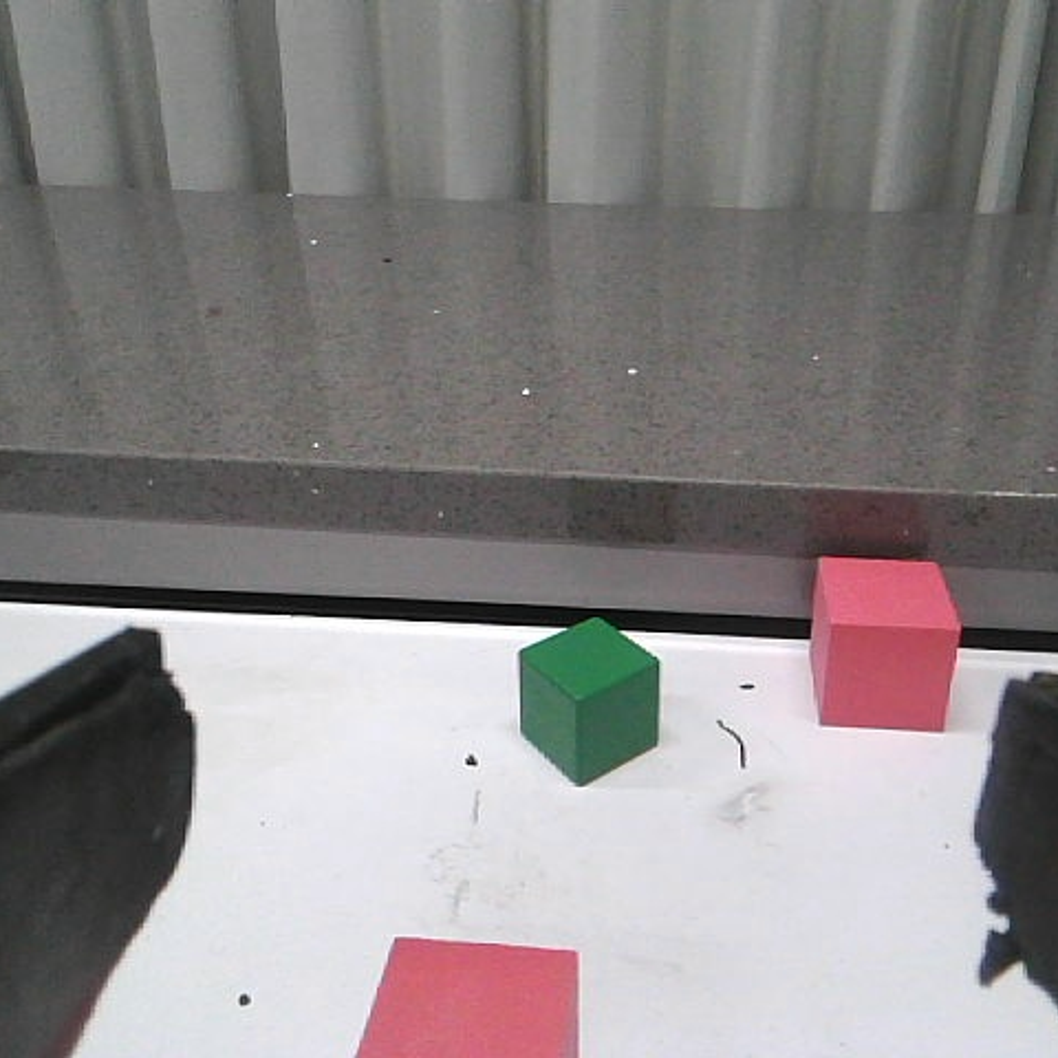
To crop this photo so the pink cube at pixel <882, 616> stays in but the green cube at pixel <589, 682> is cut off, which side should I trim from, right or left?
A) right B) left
B)
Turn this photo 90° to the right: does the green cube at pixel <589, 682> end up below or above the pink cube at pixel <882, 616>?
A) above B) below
A)
